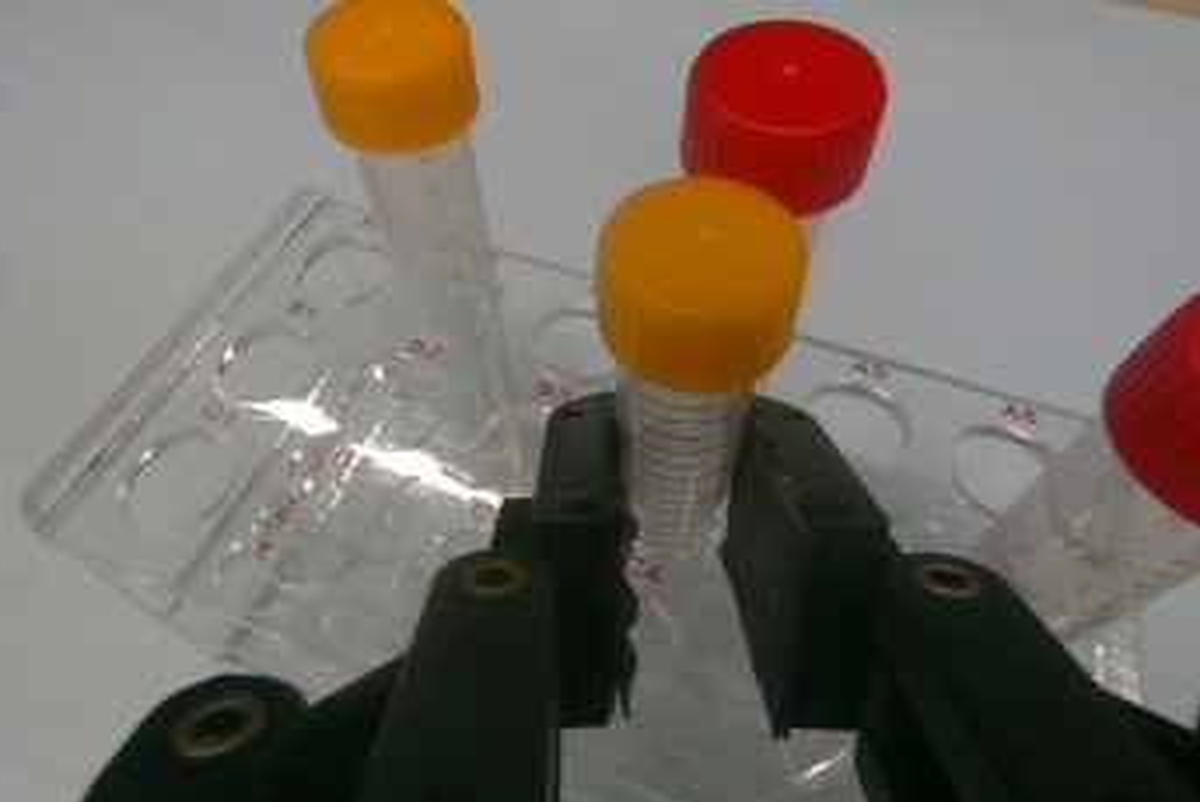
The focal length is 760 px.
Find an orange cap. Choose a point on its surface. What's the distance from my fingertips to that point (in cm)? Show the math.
Where the fingertips would meet: at (660, 463), depth ~ 11.2 cm
Orange cap: at (386, 50), depth ~ 9.1 cm
Forward = object depth - fingertip depth = 9.1 - 11.2 = -2.1 cm
Right of the fingertips ~ -3.5 cm
Down from the fingertips ~ -5.1 cm
Straight-line distance = sqrt(forward**2 + right**2 + down**2) = sqrt((-2.1)**2 + (-3.5)**2 + (-5.1)**2) = 6.5 cm
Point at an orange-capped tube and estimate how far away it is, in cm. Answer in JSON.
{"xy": [701, 246], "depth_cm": 6.1}
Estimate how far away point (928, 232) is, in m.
0.25
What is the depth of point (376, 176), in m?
0.10
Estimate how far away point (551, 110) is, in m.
0.28
